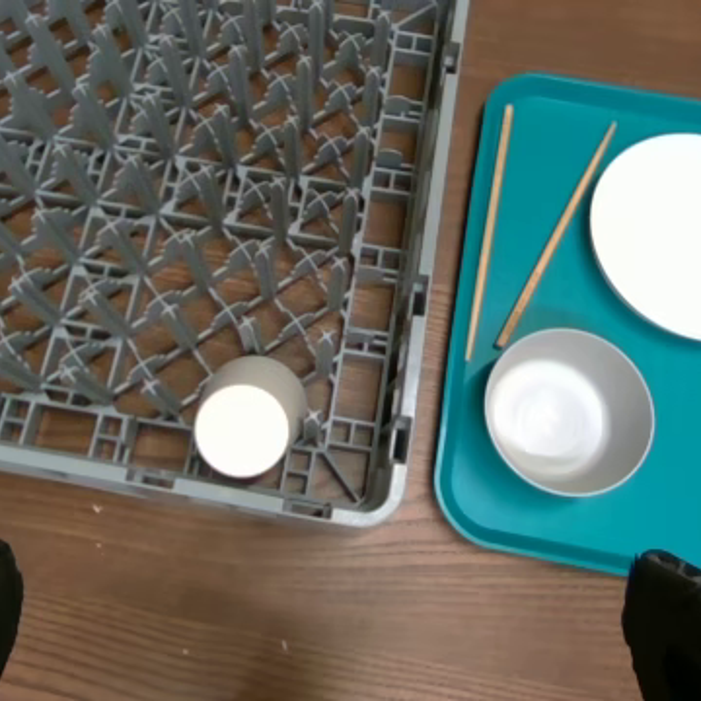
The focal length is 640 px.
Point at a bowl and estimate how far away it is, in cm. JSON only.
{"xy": [567, 398], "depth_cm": 48.7}
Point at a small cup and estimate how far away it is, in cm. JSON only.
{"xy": [252, 411], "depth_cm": 37.4}
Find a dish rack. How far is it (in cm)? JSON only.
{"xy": [57, 201], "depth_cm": 51.5}
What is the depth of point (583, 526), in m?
0.469
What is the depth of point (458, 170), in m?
0.548
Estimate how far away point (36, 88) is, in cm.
51.3
